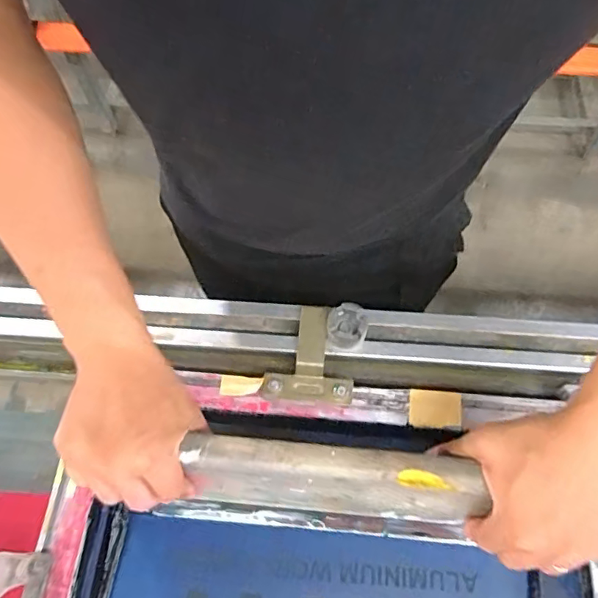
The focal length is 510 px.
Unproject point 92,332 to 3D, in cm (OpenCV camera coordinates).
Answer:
(-14.3, 2.3, 35.2)

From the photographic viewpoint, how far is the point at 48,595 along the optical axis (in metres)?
0.411

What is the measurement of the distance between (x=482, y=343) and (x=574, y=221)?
48.28 inches

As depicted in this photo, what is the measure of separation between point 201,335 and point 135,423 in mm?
168

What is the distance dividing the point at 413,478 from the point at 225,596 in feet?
0.666

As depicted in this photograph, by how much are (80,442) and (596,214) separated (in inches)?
64.06

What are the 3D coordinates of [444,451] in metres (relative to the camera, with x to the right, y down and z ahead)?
(0.111, 0.117, 0.391)

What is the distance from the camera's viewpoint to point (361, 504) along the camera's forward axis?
1.337 ft

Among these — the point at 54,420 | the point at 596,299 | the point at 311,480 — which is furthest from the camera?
the point at 596,299

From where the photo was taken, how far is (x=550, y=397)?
483 millimetres

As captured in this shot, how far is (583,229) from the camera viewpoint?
4.983 ft

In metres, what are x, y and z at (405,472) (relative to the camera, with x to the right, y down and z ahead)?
(0.076, 0.124, 0.365)

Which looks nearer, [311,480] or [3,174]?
[3,174]

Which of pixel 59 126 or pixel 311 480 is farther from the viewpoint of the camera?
pixel 311 480

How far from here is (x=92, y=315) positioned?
0.351 metres

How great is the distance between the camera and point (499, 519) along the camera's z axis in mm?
349

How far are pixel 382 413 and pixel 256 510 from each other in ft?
0.463

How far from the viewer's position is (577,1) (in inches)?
8.02

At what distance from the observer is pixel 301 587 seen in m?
0.439

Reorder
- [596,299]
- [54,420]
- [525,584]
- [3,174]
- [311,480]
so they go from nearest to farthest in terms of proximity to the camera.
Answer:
[3,174] → [311,480] → [525,584] → [54,420] → [596,299]

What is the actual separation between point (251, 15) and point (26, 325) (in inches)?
18.48

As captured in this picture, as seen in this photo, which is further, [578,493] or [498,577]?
[498,577]

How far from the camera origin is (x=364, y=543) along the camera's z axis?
452 millimetres
